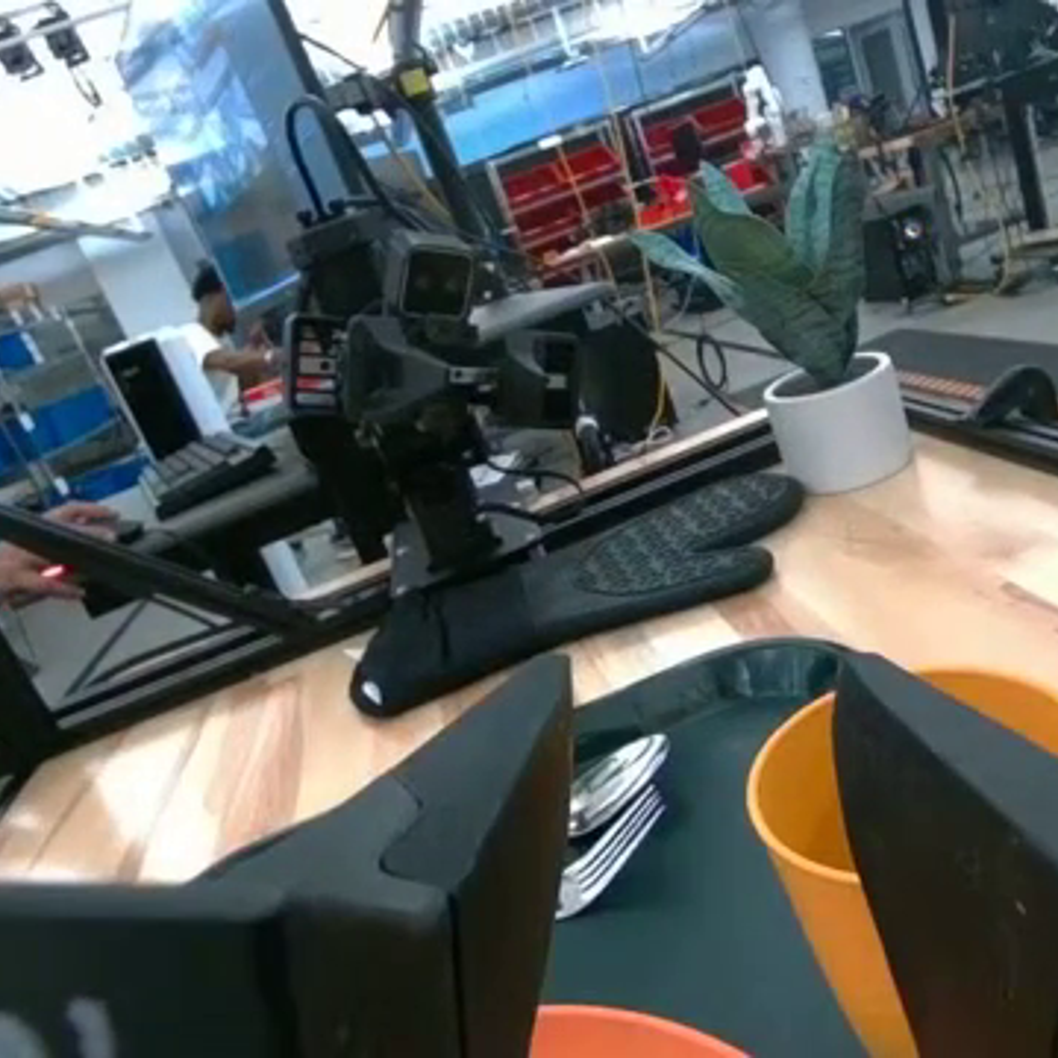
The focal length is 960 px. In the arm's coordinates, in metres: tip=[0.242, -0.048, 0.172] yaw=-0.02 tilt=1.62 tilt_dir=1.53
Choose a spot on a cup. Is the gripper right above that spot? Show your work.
Cup: pixel (794, 812)
Going straight down, the gripper lands: below the image
Gap right in the image: about 0.005 m
Gap up in the image: about 0.115 m
Image right, in the arm's axes = (cos(yaw), sin(yaw)) = (cos(-0.02), sin(-0.02)) = (1.000, -0.020)
Image up, in the arm's axes = (-sin(yaw), cos(yaw)) = (0.020, 1.000)
Move = gap right * image right + gap up * image up = 0.005 * (1.000, -0.020) + 0.115 * (0.020, 1.000) = (0.007, 0.115) m
Target = tip + move = (0.242, -0.048) + (0.007, 0.115) = (0.249, 0.067) m
Length of the move = sqrt(0.007^2 + 0.115^2) = 0.115 m
Lined up (within 0.02 m)? 0.115 >= 0.02, so no
